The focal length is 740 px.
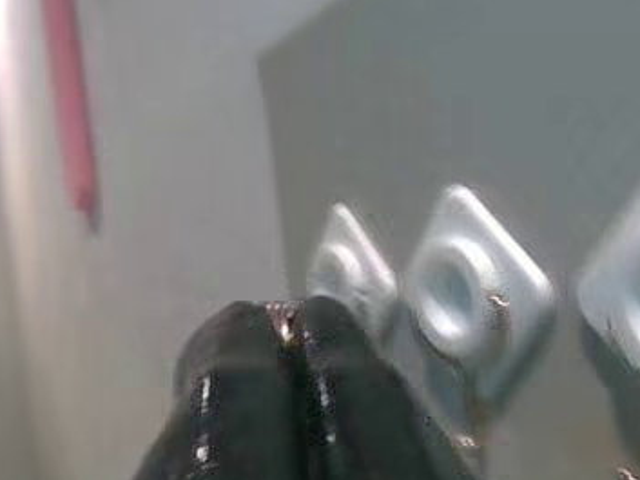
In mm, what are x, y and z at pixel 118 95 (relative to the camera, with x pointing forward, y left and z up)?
(506, 142, 101)

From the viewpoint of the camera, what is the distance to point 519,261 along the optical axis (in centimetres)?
16.4

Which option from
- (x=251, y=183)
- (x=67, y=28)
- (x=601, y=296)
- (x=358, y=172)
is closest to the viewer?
(x=601, y=296)

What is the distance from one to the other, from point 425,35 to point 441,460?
14.8 centimetres

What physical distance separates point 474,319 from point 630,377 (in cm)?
3.8

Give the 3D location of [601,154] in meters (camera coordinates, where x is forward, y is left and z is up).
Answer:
(0.147, -0.052, 0.016)

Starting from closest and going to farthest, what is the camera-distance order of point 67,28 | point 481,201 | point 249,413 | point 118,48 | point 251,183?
point 249,413 < point 481,201 < point 251,183 < point 118,48 < point 67,28

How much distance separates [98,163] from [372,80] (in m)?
0.423

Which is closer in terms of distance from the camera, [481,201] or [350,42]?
[481,201]

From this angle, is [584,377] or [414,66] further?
[414,66]

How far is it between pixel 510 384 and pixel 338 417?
112mm

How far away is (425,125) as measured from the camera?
19.6 centimetres

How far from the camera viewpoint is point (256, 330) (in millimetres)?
85

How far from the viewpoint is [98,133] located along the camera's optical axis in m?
0.580

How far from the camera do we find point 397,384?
0.247 feet

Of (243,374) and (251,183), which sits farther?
(251,183)

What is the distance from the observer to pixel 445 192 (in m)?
0.189

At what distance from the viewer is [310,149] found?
0.258 metres

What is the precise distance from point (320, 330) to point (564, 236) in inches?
3.41

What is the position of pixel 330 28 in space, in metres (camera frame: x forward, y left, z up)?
(0.240, -0.002, 0.067)

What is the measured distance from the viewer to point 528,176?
0.165 m

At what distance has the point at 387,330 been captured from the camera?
22.0cm

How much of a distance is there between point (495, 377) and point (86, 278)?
0.596 meters
